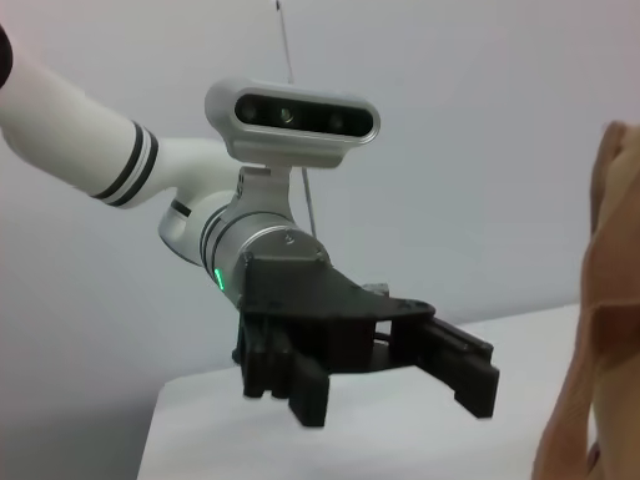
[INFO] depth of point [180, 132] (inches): 31.6
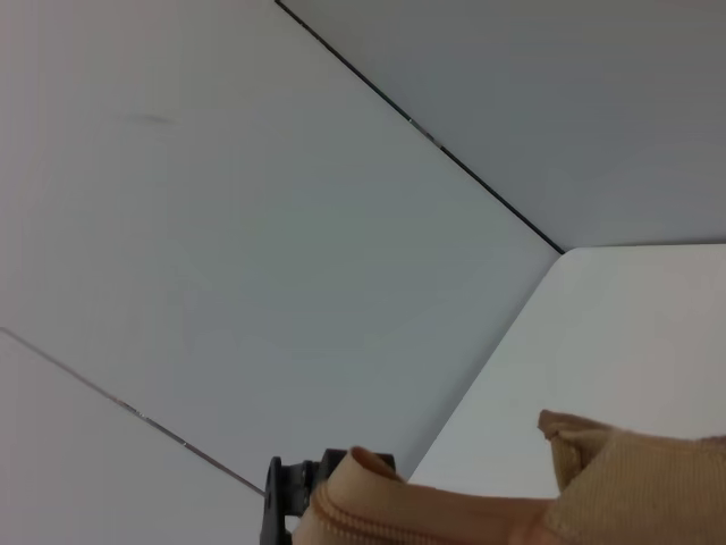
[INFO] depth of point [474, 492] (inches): 24.3
